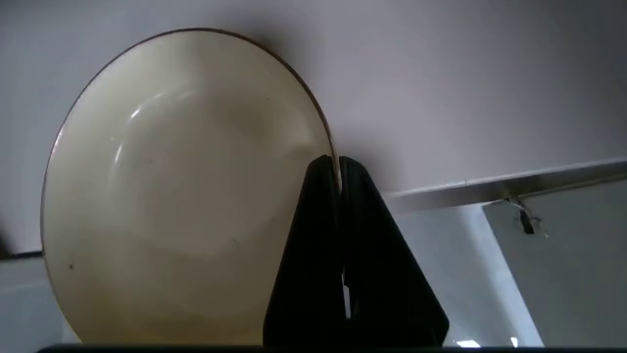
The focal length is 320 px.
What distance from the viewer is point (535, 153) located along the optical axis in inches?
6.30

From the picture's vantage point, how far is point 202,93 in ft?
0.561

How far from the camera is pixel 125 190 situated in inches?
6.99

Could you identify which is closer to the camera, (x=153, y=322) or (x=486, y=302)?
(x=153, y=322)

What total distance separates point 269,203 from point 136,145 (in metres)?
0.082

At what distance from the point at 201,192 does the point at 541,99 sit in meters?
0.183

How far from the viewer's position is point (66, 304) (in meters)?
0.148

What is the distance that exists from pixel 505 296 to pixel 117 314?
51.7 centimetres

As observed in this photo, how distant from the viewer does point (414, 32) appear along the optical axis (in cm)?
18.6

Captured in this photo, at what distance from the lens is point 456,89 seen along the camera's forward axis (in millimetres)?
175

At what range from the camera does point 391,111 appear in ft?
0.594

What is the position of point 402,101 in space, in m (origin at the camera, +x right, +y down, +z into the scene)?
(0.049, -0.042, 0.181)

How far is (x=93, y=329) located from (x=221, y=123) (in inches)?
4.52

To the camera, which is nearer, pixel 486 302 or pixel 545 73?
pixel 545 73

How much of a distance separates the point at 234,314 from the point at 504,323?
48.2 cm

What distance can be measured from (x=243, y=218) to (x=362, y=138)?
0.259 ft

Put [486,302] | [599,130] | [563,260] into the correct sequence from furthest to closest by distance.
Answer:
[486,302]
[563,260]
[599,130]

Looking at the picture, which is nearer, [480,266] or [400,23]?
[400,23]

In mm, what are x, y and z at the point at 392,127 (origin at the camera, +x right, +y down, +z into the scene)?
(43, -27, 179)

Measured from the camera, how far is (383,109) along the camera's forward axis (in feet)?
0.598

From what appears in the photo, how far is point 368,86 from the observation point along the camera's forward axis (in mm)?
187

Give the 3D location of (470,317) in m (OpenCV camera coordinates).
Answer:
(0.241, 0.217, 0.496)

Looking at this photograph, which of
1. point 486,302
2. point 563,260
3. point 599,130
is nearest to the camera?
point 599,130
